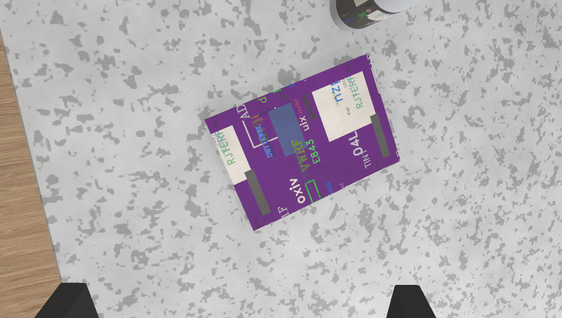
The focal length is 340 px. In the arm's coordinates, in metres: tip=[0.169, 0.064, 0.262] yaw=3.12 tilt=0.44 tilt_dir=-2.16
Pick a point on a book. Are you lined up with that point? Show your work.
Book: at (305, 140)
Going straight down, the gripper lands at: (207, 177)
Gap right in the picture ≈ 0.092 m
Gap up in the picture ≈ 0.035 m
Picture right, in the arm's axes = (cos(yaw), sin(yaw)) = (cos(3.12), sin(3.12)) = (-1.000, 0.022)
Picture up, in the arm's axes = (-sin(yaw), cos(yaw)) = (-0.022, -1.000)
Move = gap right × picture right + gap up × picture up = 0.092 × (-1.000, 0.022) + 0.035 × (-0.022, -1.000) = (-0.093, -0.033) m
Goal = tip + move = (0.169, 0.064) + (-0.093, -0.033) = (0.076, 0.031) m
Distance to move = √((-0.093)² + (-0.033)²) = 0.099 m
Lined up (within 0.02 m)? 0.099 ≥ 0.02, so no
